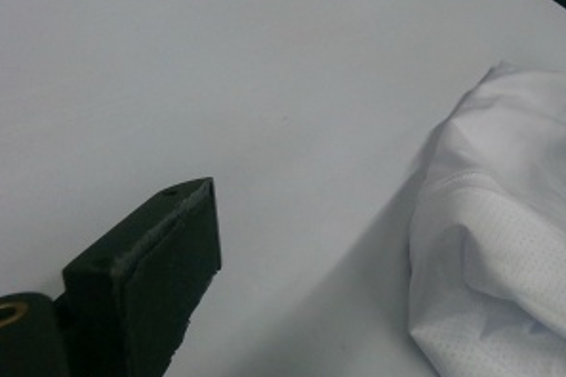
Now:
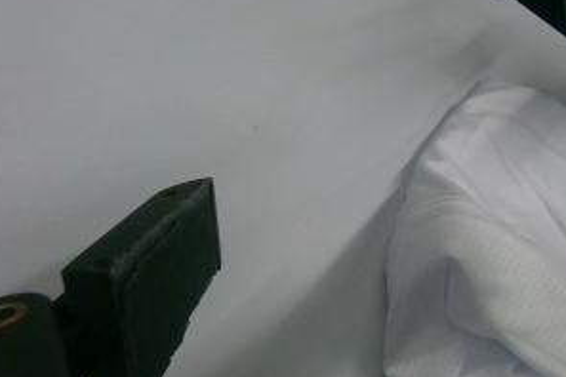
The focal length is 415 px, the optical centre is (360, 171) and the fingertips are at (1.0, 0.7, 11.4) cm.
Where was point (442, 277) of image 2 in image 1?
[458, 246]
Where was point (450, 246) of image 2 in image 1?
[463, 217]
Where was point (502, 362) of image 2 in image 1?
[520, 323]
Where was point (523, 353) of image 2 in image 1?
[535, 311]
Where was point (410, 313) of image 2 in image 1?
[431, 280]
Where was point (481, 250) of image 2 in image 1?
[491, 219]
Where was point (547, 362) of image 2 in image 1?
[558, 320]
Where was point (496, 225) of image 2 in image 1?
[506, 196]
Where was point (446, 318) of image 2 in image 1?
[465, 284]
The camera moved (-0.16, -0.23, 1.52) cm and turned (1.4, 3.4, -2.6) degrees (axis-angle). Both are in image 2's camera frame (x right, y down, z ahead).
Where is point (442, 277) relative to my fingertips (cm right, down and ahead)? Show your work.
Match in image 1: (458, 246)
Lens distortion: small
With the camera's turn undone = (458, 246) rotated by (-1.4, -3.4, 2.6) degrees = (429, 259)
Shift in y = 259 − 277 = -18 px
Pixels from centre = 259 − 171 = 88 px
Depth = (focal length × move down − pixels from centre × move ahead) / shift = (415 × (-0.23) − 88 × 1.52) / (-18) = (-95.45 − 133.76) / (-18) = -229.21 / (-18) = 12.7 cm
Right of the camera = (x − centre x) × depth / focal length = (442 − 360) × 12.7 / 415 = 2.5 cm
Down from the camera = (y − centre y) × depth / focal length = (277 − 171) × 12.7 / 415 = 3.2 cm
Offset = (right, down, depth) − fingertips = (2.5, 3.2, 12.7) − (1.0, 0.7, 11.4) = (1.5, 2.5, 1.3) cm
Is that point where the fingertips would close? no
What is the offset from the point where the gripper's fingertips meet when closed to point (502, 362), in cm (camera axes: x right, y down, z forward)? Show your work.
Match in image 1: (520, 323)
Lens distortion: small
With the camera's turn undone = (520, 323) rotated by (-1.4, -3.4, 2.6) degrees = (487, 338)
Shift in y = 338 − 362 = -24 px
Pixels from centre = 338 − 171 = 167 px
Depth = (focal length × move down − pixels from centre × move ahead) / shift = (415 × (-0.23) − 167 × 1.52) / (-24) = (-95.45 − 253.84) / (-24) = -349.29 / (-24) = 14.6 cm
Right of the camera = (x − centre x) × depth / focal length = (502 − 360) × 14.6 / 415 = 5.0 cm
Down from the camera = (y − centre y) × depth / focal length = (362 − 171) × 14.6 / 415 = 6.7 cm
Offset = (right, down, depth) − fingertips = (5.0, 6.7, 14.6) − (1.0, 0.7, 11.4) = (4.0, 6.0, 3.2) cm
Is that point where the fingertips would close? no
